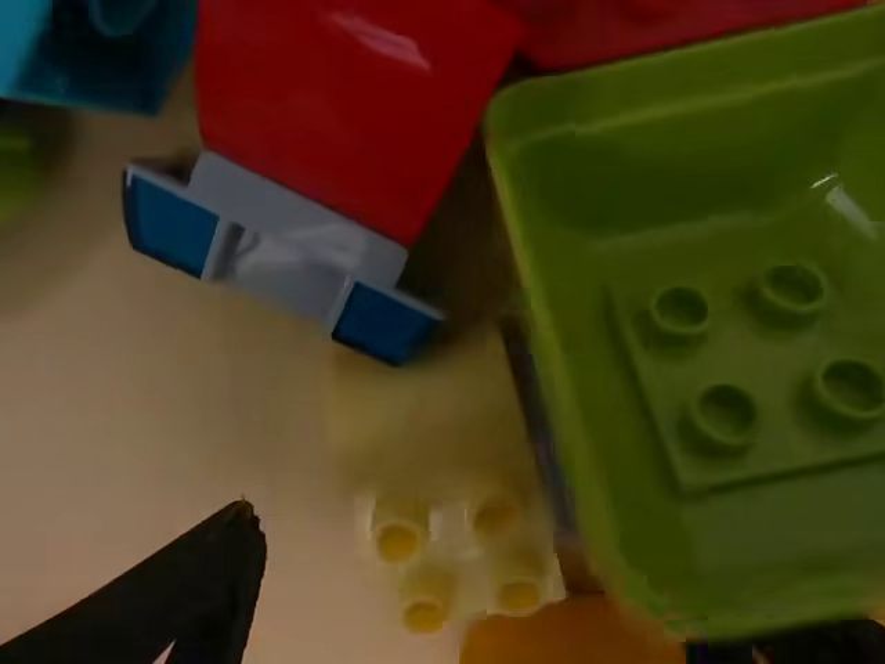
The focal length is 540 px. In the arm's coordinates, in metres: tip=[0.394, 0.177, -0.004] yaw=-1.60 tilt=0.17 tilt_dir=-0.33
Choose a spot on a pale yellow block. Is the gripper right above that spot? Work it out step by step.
Pale yellow block: at (443, 534)
Spot straight below the gripper: (457, 533)
Gap right in the image ≈ -0.003 m
Gap up in the image ≈ 0.001 m
Image right, in the arm's axes = (cos(yaw), sin(yaw)) = (cos(-1.60), sin(-1.60)) = (-0.029, -1.000)
Image up, in the arm's axes = (-sin(yaw), cos(yaw)) = (1.000, -0.029)
Move = gap right × image right + gap up × image up = -0.003 × (-0.029, -1.000) + 0.001 × (1.000, -0.029) = (0.001, 0.003) m
Target = tip + move = (0.394, 0.177) + (0.001, 0.003) = (0.395, 0.180) m
Length of the move = √(0.001² + 0.003²) = 0.003 m
Lined up (within 0.02 m)? 0.003 < 0.02, so yes
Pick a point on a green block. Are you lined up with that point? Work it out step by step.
Green block: at (721, 334)
Spot straight below the gripper: (457, 533)
Gap right in the image ≈ 0.039 m
Gap up in the image ≈ 0.037 m
Image right, in the arm's axes = (cos(yaw), sin(yaw)) = (cos(-1.60), sin(-1.60)) = (-0.029, -1.000)
Image up, in the arm's axes = (-sin(yaw), cos(yaw)) = (1.000, -0.029)
Move = gap right × image right + gap up × image up = 0.039 × (-0.029, -1.000) + 0.037 × (1.000, -0.029) = (0.036, -0.040) m
Target = tip + move = (0.394, 0.177) + (0.036, -0.040) = (0.430, 0.137) m
Length of the move = √(0.036² + (-0.040)²) = 0.054 m
Lined up (within 0.02 m)? 0.054 ≥ 0.02, so no
